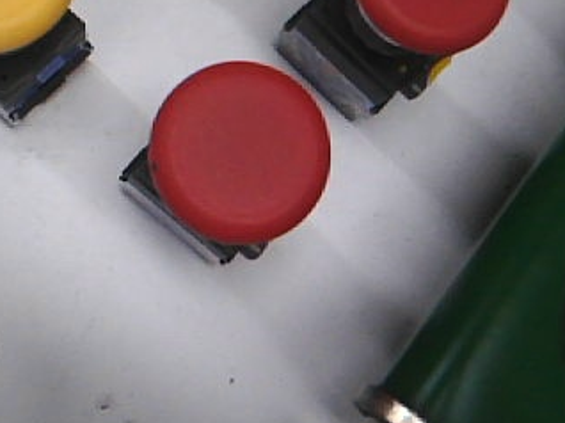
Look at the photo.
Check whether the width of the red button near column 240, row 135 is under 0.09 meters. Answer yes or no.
Yes
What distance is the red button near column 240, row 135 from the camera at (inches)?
7.1 inches
